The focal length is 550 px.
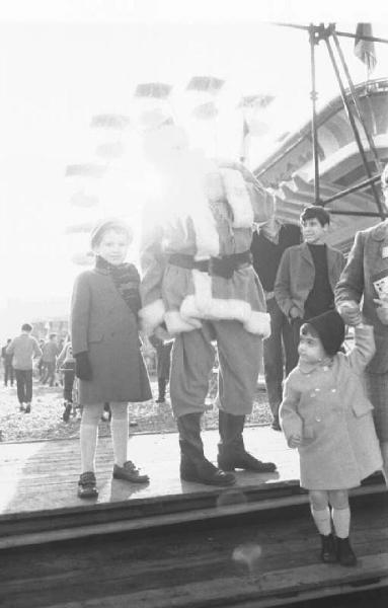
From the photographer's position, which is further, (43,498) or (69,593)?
(43,498)

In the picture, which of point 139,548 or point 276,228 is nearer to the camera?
point 139,548

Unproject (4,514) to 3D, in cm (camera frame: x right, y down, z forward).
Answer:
(-82, 91, 241)

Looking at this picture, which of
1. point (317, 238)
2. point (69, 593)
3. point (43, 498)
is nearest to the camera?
point (69, 593)

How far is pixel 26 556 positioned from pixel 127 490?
0.55m

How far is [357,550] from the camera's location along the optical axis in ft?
8.24

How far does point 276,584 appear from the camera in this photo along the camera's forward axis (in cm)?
222

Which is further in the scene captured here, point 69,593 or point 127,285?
point 127,285

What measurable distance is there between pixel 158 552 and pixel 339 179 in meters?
8.56

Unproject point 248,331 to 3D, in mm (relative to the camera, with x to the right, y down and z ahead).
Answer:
(293, 149, 2971)

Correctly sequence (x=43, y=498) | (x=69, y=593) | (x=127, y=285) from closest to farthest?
(x=69, y=593) → (x=43, y=498) → (x=127, y=285)

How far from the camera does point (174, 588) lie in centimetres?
222

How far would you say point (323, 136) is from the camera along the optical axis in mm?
14273

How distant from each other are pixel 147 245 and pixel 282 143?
1109 cm

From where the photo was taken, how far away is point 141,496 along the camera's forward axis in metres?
2.63

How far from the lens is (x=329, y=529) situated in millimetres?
2420

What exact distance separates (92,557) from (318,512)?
3.30ft

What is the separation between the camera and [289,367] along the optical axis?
4355 mm

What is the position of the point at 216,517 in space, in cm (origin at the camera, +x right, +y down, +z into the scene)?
(11, 101, 262)

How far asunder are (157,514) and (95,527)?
0.97 feet

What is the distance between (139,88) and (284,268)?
68.1 feet

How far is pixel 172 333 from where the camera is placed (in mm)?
2928

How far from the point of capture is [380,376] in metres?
2.50
